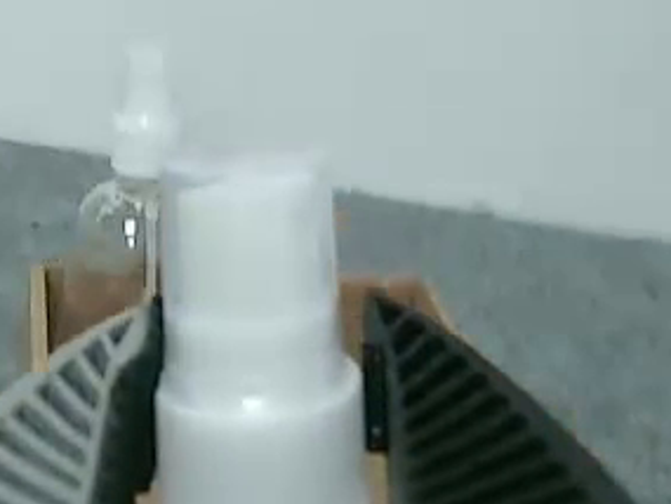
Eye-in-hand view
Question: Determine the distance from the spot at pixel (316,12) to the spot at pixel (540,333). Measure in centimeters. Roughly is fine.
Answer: 20 centimetres

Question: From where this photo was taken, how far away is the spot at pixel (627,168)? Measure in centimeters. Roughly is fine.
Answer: 61 centimetres

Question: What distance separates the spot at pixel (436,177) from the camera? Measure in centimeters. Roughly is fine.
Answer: 62 centimetres

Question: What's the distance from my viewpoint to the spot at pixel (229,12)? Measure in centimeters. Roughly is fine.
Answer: 54 centimetres

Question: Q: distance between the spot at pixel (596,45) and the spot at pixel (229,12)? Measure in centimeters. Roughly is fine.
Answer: 20 centimetres

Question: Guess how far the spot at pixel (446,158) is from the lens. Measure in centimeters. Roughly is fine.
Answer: 61 centimetres

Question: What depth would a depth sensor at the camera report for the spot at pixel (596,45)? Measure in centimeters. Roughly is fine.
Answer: 56 centimetres

